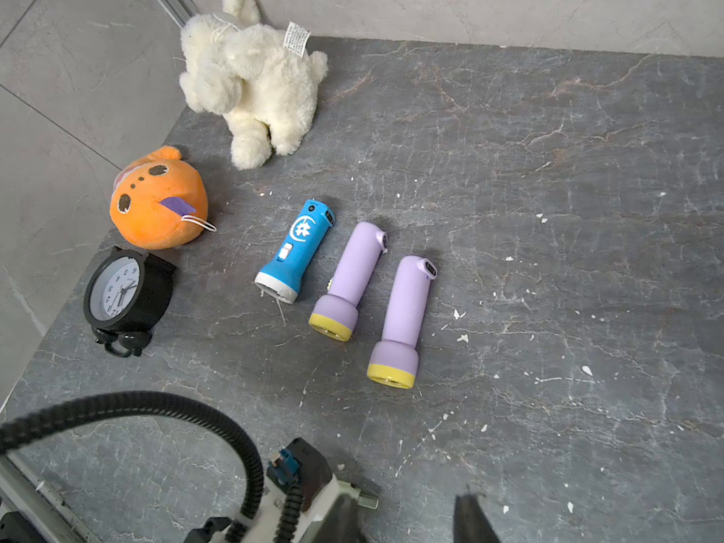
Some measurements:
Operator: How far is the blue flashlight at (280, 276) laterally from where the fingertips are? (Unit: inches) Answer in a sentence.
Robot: The lateral move that lines the hand up with the blue flashlight at (280, 276) is 5.6 in left.
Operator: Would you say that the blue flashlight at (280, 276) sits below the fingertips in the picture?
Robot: No.
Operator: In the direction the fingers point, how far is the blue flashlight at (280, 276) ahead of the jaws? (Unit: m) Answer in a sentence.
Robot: Along the gripper's pointing direction, the blue flashlight at (280, 276) lies ahead of the fingertips by 0.289 m.
